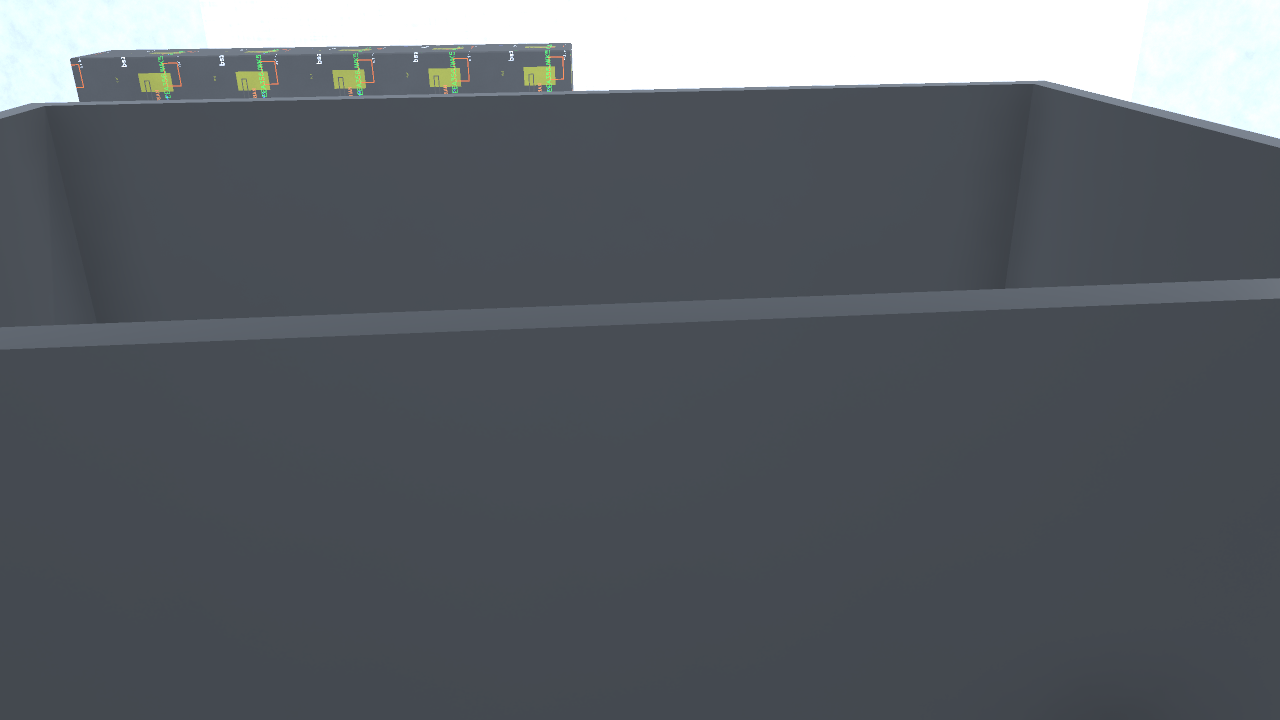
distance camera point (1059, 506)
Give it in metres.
0.236 m
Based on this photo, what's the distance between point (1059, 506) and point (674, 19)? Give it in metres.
0.688 m
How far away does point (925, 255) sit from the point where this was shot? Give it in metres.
0.620 m
